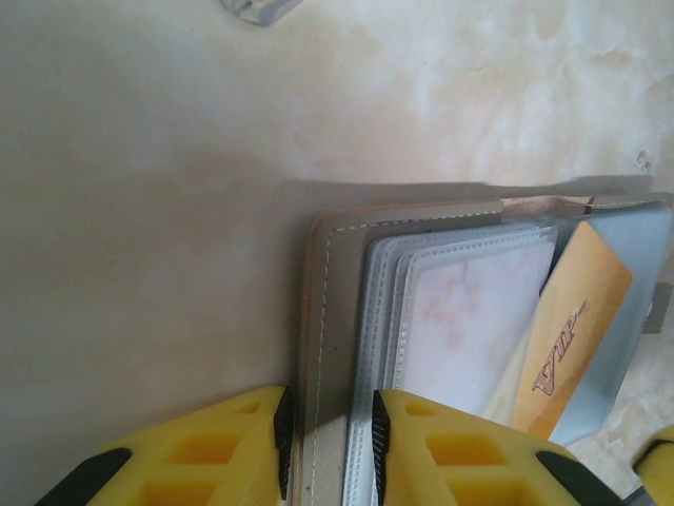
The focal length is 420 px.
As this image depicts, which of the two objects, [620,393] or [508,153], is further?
[620,393]

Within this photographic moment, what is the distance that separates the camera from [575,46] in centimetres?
11.5

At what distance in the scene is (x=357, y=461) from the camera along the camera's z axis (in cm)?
9.8

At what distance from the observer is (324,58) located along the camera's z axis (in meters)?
0.08

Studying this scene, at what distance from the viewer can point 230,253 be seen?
3.07 inches

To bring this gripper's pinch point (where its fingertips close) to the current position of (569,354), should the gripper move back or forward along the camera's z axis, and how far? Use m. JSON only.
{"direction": "forward", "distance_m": 0.043}

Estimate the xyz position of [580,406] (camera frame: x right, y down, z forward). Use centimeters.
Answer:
(9.5, 5.7, 15.6)

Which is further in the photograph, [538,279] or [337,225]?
[538,279]

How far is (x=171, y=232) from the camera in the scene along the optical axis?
0.07 m

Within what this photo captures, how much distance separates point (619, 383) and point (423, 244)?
0.14 meters

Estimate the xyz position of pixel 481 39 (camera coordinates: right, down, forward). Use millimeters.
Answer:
(36, -51, 96)

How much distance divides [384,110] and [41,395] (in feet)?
0.27

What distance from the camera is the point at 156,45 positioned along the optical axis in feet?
0.20

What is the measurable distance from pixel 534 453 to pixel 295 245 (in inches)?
2.16

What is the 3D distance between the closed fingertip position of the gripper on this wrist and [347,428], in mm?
6

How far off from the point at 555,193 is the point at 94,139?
12.7cm

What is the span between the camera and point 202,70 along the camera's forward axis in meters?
0.07

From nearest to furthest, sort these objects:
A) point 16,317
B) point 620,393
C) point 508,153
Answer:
1. point 16,317
2. point 508,153
3. point 620,393

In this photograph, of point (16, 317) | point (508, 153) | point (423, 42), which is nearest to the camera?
point (16, 317)

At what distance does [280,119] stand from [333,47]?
0.056ft

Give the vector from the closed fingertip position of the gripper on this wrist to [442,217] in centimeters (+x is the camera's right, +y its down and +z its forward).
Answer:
(2.5, -4.3, 0.1)

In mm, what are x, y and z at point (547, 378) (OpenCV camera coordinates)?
(71, 40, 134)

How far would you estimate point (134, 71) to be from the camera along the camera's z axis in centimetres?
6.2

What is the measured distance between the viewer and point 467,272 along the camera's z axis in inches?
3.79

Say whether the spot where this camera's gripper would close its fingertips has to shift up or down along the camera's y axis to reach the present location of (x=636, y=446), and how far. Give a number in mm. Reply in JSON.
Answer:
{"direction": "down", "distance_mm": 85}

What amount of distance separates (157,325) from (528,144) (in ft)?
0.35
